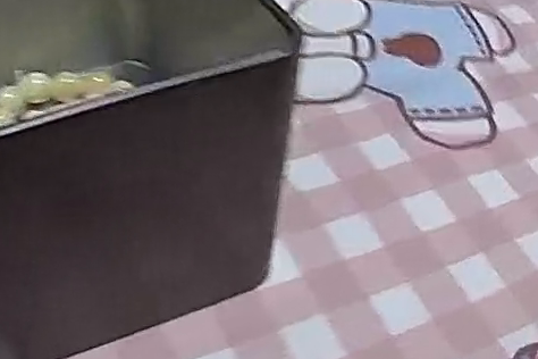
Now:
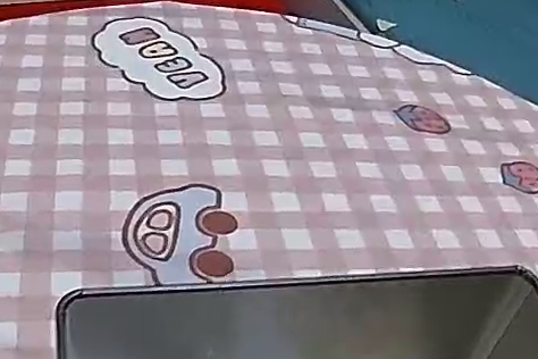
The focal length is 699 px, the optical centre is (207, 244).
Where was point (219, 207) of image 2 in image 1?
out of view
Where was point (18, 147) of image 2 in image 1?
out of view
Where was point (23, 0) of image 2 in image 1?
out of view
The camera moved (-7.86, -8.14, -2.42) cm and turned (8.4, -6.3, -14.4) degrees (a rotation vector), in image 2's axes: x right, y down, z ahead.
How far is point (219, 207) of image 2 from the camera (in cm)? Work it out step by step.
Same point in image 1: out of view, so can't triangulate
Depth by eye ≈ 30.7 cm
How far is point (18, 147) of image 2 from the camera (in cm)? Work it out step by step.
Same point in image 1: out of view, so can't triangulate
Depth by eye ≈ 32.1 cm
